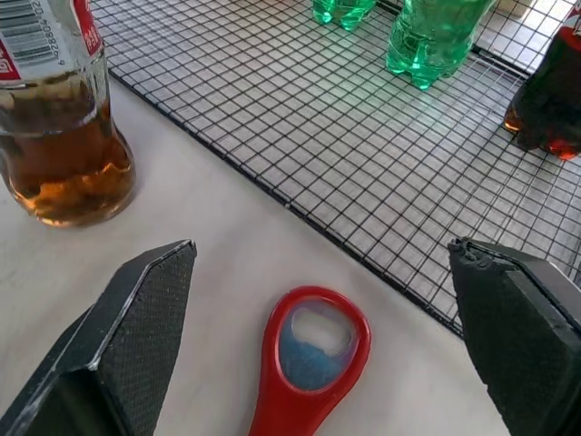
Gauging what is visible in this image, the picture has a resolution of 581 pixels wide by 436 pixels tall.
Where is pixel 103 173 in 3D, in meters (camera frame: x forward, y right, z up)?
(0.161, -0.083, 0.020)

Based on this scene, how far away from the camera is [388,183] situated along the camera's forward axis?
222mm

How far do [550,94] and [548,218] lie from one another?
8.1cm

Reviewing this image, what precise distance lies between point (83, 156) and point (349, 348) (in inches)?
5.50

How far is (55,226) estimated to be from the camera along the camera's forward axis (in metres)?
0.169

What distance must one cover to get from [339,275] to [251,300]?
4.5 cm

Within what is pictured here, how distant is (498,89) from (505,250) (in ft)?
0.930

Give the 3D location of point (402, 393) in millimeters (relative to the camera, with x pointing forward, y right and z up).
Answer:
(147, 47, -73)

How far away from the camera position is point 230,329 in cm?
15.0

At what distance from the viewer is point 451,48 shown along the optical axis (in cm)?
25.5

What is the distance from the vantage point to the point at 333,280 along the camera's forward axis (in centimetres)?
17.4

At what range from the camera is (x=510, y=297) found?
0.070m

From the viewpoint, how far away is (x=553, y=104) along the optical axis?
0.233 metres

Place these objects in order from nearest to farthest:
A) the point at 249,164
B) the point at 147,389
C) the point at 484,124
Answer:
the point at 147,389, the point at 249,164, the point at 484,124

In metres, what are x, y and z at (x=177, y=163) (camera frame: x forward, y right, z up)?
(0.205, -0.063, 0.031)

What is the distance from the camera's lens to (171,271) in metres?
0.084

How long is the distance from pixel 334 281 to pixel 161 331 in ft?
0.363

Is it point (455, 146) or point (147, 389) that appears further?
point (455, 146)

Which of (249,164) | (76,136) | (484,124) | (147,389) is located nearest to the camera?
(147,389)

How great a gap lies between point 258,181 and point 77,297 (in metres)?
0.106

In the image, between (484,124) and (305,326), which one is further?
(484,124)

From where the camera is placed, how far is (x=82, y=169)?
0.500 ft
